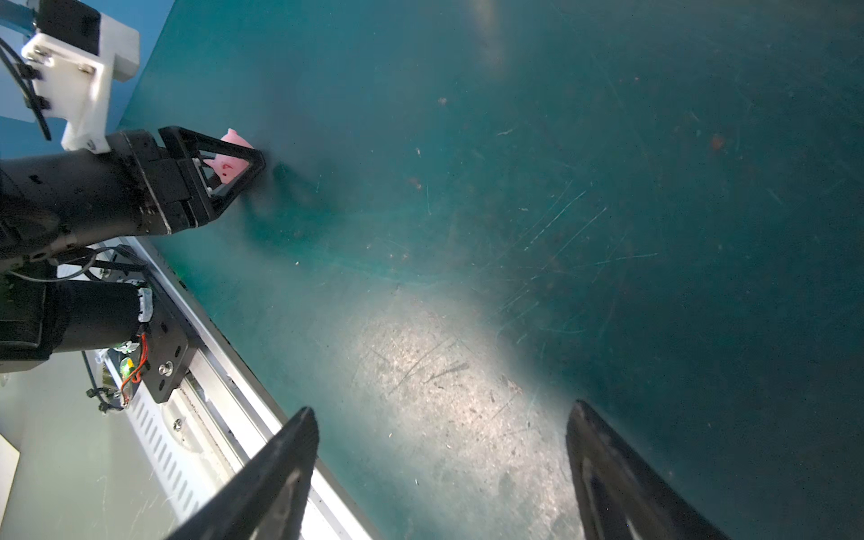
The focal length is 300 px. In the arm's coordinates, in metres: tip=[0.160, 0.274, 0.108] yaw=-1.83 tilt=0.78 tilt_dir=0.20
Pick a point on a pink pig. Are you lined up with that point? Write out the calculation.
Pink pig: at (229, 165)
Going straight down, the gripper lands at: (495, 376)
Error right in the picture ≈ -0.226 m
Error up in the picture ≈ 0.161 m
Picture right, in the arm's axes = (cos(yaw), sin(yaw)) = (cos(-1.83), sin(-1.83)) = (-0.256, -0.967)
Picture up, in the arm's axes = (-sin(yaw), cos(yaw)) = (0.967, -0.256)
Move = error right · picture right + error up · picture up = -0.226 · (-0.256, -0.967) + 0.161 · (0.967, -0.256) = (0.214, 0.177) m
Goal = tip + move = (0.160, 0.274) + (0.214, 0.177) = (0.374, 0.451) m
Length of the move = √(0.214² + 0.177²) = 0.278 m
Lined up (within 0.02 m)? 0.278 ≥ 0.02, so no
